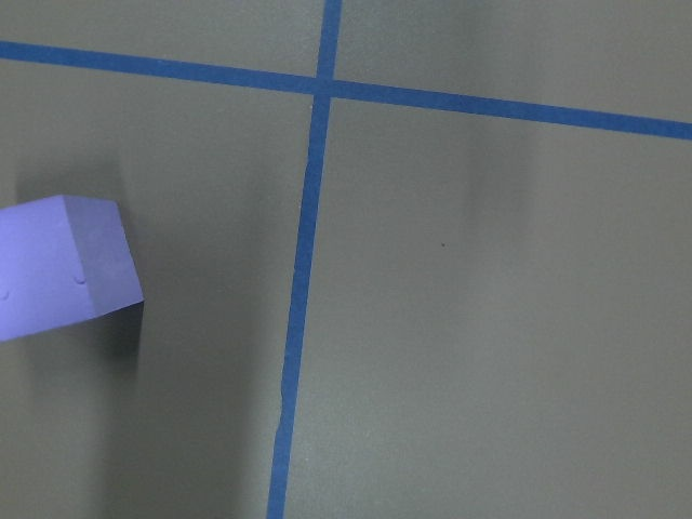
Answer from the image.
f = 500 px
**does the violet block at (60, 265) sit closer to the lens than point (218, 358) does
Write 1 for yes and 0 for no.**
1

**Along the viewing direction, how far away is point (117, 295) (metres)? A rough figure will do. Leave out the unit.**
0.26

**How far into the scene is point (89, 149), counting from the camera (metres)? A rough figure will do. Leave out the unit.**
0.29

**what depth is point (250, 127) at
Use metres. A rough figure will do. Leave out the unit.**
0.29

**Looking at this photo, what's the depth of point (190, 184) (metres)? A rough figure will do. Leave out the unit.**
0.29

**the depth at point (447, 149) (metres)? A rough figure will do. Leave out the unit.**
0.30

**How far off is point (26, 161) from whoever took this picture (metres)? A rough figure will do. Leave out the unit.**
0.29

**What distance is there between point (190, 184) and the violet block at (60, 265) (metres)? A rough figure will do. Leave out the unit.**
0.09

